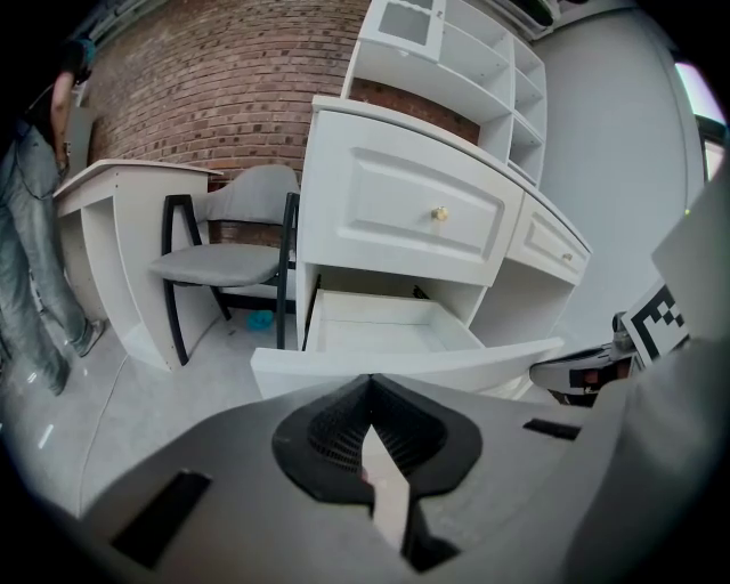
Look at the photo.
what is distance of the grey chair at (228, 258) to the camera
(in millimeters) 423 mm
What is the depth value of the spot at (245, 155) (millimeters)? 597 mm
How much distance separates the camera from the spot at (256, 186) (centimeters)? 58.6 cm
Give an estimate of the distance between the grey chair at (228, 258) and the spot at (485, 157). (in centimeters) 65.1 cm
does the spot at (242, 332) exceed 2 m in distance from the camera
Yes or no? no
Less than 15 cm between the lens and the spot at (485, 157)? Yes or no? no
